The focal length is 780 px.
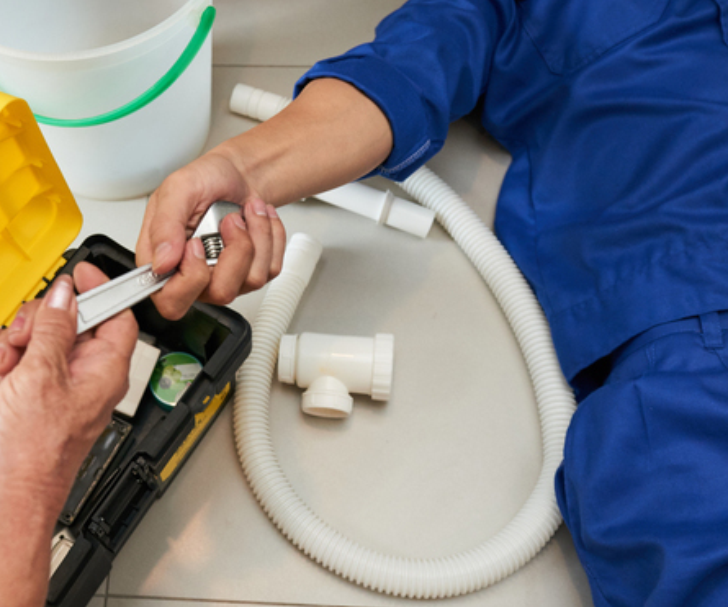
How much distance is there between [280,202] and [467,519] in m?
0.41

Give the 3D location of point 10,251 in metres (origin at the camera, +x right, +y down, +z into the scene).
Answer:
(-0.35, -0.05, 0.74)

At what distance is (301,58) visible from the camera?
1.17 meters

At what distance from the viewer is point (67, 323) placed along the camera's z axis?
1.87ft

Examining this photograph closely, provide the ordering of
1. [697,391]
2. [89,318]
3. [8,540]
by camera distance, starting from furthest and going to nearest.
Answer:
[697,391] → [89,318] → [8,540]

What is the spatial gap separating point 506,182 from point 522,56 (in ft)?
0.53

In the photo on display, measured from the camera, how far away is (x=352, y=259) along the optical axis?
102 centimetres

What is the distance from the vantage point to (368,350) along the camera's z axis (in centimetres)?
90

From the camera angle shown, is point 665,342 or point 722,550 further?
point 665,342

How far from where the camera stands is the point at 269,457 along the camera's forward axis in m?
0.85

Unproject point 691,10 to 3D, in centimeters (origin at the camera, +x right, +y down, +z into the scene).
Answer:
(37, -33, 89)

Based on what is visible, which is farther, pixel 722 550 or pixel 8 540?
pixel 722 550

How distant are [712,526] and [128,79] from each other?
0.72 m

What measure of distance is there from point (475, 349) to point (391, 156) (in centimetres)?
28

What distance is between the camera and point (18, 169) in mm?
695

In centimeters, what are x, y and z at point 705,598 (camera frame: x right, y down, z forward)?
(29, 25, 68)

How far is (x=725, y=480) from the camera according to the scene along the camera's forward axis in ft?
2.31

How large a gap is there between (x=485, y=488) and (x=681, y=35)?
555mm

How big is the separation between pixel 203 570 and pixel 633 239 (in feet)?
1.91

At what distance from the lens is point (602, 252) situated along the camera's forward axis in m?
0.87

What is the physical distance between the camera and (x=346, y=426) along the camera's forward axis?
916 mm

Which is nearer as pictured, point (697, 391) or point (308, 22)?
point (697, 391)

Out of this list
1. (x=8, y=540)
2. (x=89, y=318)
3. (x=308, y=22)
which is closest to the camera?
(x=8, y=540)
